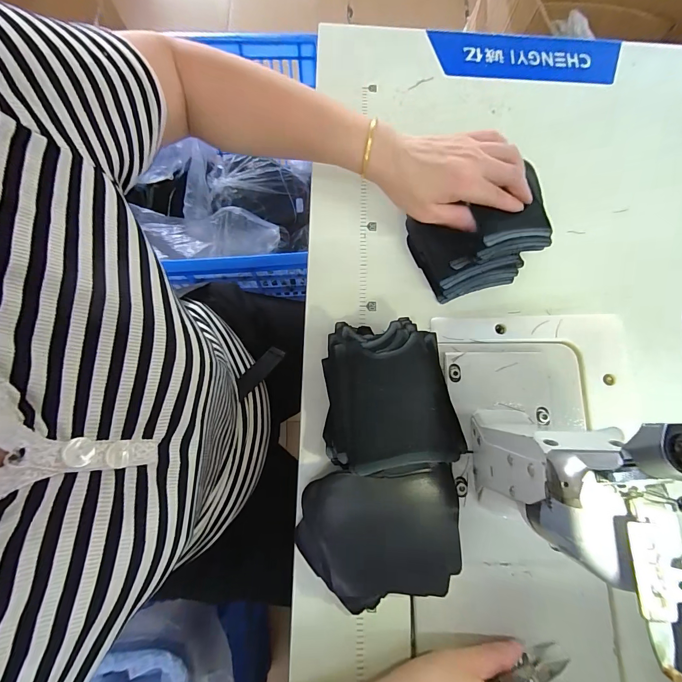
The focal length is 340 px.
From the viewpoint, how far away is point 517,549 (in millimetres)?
324

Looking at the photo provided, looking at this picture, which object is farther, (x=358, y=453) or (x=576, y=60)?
(x=576, y=60)

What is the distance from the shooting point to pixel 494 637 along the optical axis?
31.0cm

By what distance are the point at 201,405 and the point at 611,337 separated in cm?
40.6

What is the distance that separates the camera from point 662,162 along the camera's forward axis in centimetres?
41.3

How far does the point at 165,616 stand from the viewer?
521 mm

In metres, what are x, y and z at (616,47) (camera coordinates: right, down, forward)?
(0.389, -0.414, 0.481)

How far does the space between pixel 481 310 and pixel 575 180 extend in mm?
221

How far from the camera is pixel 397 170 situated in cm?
31.9

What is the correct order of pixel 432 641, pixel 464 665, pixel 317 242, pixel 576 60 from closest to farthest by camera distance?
pixel 464 665
pixel 432 641
pixel 317 242
pixel 576 60

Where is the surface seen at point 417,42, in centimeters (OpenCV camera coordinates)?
(10.4, -40.6, 46.6)

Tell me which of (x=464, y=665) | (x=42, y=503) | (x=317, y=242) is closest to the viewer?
(x=42, y=503)

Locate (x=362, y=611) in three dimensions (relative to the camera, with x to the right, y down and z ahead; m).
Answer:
(0.021, 0.255, 0.323)

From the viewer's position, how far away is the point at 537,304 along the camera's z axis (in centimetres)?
39.7

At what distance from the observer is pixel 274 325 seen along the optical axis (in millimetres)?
530

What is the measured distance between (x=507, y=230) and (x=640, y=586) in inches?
11.70

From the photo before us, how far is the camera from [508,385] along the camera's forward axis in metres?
0.352

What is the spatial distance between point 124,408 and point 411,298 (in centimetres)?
29.7

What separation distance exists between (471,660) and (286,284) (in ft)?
2.007

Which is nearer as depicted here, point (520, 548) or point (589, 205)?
point (520, 548)

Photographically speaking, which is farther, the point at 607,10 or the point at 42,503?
the point at 607,10

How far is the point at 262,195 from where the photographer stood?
839mm

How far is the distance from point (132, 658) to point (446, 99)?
851 millimetres
